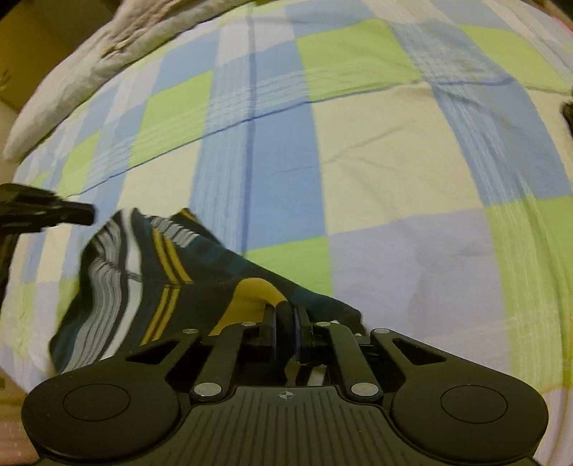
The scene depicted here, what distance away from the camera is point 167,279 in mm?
208

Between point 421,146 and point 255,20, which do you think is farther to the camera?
point 255,20

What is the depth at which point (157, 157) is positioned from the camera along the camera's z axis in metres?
0.28

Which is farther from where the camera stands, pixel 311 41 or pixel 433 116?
pixel 311 41

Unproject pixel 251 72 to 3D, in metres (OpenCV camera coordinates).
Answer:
(-0.042, -0.224, 0.283)

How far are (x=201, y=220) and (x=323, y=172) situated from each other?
11.3cm

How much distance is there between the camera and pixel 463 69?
20.2cm

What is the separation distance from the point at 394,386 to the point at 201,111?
32.9 cm

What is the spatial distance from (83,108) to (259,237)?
2.201 ft

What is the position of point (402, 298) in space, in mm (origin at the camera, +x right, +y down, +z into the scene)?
(78, 33, 163)

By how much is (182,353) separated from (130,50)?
0.73m

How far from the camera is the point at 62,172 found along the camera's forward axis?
1.251 feet

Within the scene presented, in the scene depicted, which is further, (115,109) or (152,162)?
(115,109)

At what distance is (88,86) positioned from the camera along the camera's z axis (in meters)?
0.46

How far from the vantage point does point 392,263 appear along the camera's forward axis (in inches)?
6.77

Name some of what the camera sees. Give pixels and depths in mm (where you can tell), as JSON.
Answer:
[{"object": "grey-white blanket", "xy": [89, 64]}, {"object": "checked bed sheet", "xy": [358, 151], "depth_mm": 206}]

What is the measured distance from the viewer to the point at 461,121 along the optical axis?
0.613 feet

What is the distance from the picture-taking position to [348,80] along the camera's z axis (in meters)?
0.24
